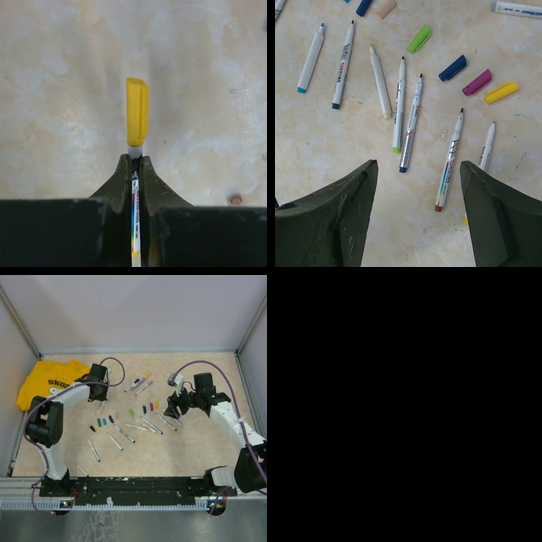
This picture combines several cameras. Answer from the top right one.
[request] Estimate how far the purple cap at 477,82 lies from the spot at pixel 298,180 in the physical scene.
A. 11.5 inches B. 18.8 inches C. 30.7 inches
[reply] A
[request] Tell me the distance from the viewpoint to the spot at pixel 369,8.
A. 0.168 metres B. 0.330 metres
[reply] B
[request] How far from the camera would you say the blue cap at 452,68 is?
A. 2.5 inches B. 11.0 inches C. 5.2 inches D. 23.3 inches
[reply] B
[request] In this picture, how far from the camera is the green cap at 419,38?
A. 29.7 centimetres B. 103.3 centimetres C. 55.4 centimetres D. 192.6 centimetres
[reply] A
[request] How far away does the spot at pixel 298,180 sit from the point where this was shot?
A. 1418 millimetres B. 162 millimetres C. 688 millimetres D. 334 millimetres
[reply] D
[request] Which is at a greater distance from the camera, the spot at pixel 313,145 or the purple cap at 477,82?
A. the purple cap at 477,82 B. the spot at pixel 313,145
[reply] B
